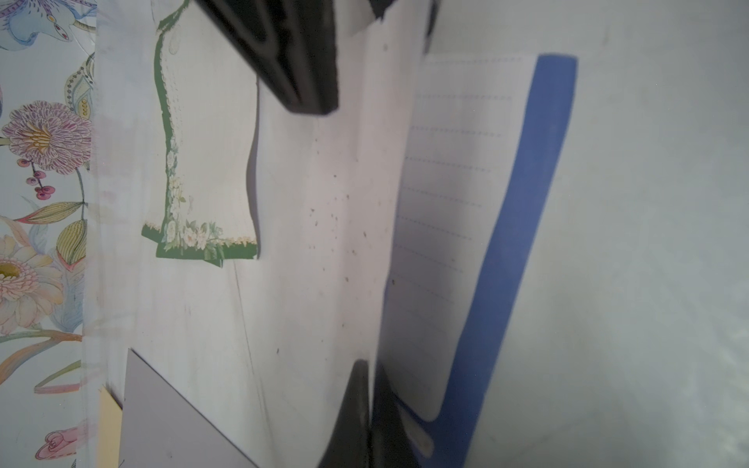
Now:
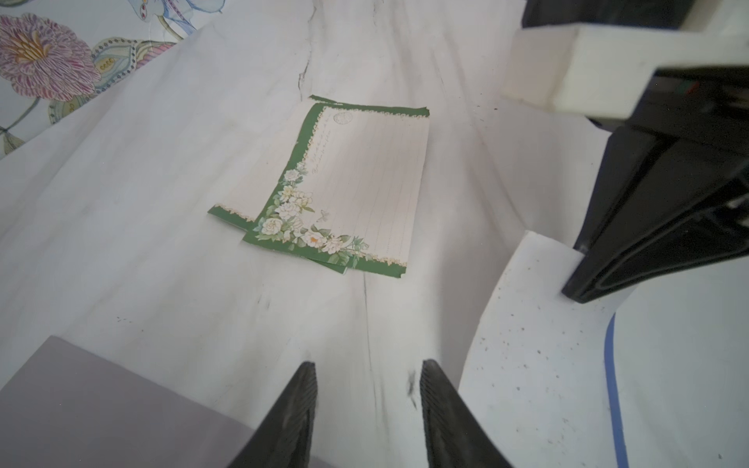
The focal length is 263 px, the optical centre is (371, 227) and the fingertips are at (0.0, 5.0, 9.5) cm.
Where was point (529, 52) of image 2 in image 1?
out of view
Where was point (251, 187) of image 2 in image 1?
[155, 191]
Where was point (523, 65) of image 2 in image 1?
out of view
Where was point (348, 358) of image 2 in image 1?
[237, 358]
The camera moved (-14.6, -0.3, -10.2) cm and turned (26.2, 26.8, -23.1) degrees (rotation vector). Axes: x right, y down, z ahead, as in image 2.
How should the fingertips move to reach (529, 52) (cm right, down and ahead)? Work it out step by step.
In image 1: out of view, so can't triangulate
Depth by eye ≈ 7.6 cm
Right of the camera ≈ 4.6 cm
Down from the camera ≈ -4.8 cm
From the fingertips = (right, down, depth) - fingertips = (4.6, -4.8, 7.6) - (0.0, 5.0, 9.5) = (4.6, -9.8, -1.9) cm
Between the fingers? no
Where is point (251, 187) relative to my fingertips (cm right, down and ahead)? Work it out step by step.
In image 1: (155, 191)
Lens distortion: small
Corrected for the turn = (155, 191) rotated by (-26.2, -26.8, 23.1) degrees = (-140, 150)
Parallax in x = -140 - 251 = -391 px
Pixels from centre = -140 - 371 = -511 px
Depth = (focal length * move right - pixels from centre * move ahead) / parallax = (263 * (-14.6) - (-511) * (-10.2)) / (-391) = (-3839.8 - 5212.2) / (-391) = -9052 / (-391) = 23.2 cm
Right of the camera ≈ -10.5 cm
Down from the camera ≈ -3.3 cm
From the fingertips = (right, down, depth) - fingertips = (-10.5, -3.3, 23.2) - (0.0, 5.0, 9.5) = (-10.5, -8.3, 13.7) cm
Between the fingers? no
